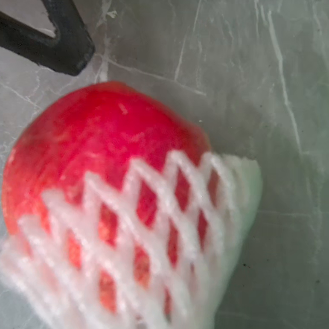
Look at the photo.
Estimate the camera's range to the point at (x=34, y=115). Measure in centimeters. 18.8
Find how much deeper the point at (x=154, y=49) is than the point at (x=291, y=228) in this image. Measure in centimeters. 5.1
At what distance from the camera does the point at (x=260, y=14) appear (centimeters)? 16.7
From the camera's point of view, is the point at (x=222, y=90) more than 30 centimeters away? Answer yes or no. No
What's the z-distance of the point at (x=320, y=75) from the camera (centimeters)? 14.6
